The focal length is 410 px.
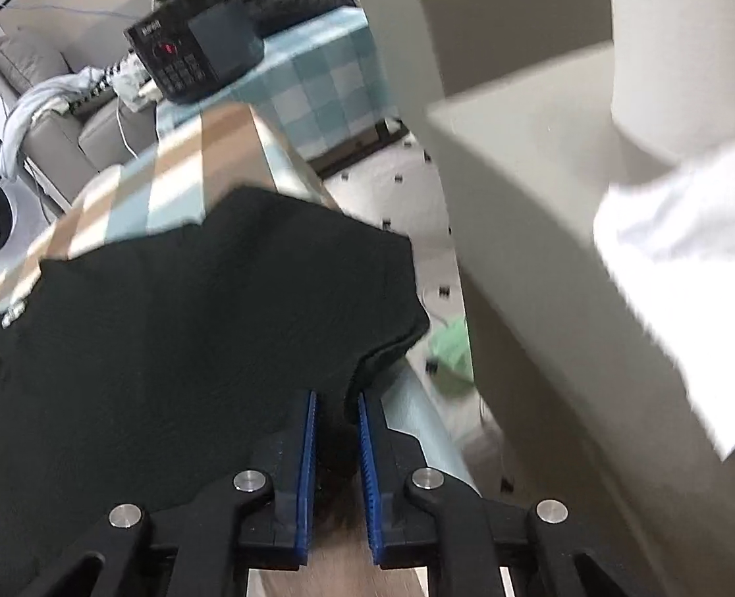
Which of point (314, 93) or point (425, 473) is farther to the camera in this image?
point (314, 93)

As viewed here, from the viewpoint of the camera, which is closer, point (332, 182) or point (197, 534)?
point (197, 534)

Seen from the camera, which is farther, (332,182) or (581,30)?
(332,182)

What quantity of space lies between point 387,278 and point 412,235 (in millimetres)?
649

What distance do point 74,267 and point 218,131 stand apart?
214 millimetres

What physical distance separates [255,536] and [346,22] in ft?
3.597

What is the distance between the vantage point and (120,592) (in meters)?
0.044

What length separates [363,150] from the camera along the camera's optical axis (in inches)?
40.37

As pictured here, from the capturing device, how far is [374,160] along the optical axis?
1030 millimetres

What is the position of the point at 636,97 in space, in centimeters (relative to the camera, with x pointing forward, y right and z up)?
(13.1, 12.1, 8.8)

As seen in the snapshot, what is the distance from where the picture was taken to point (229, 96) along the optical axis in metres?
0.773

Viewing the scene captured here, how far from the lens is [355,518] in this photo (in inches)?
5.50

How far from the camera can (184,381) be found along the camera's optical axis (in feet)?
0.626

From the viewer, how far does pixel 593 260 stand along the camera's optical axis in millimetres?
128

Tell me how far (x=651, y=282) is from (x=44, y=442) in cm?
34.3

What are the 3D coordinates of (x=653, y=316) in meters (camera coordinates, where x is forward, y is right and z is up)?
(0.107, 0.094, -0.005)

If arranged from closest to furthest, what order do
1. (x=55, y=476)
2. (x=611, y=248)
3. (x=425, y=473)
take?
1. (x=425, y=473)
2. (x=611, y=248)
3. (x=55, y=476)

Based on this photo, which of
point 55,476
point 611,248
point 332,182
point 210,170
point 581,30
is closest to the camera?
point 611,248

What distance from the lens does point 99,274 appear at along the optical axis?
28.9 centimetres

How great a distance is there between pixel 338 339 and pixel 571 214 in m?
0.116

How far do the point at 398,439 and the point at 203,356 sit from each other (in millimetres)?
136

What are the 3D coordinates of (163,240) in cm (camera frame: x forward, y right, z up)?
(27.7, -15.6, 4.5)

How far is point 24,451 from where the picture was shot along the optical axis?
19.7 cm
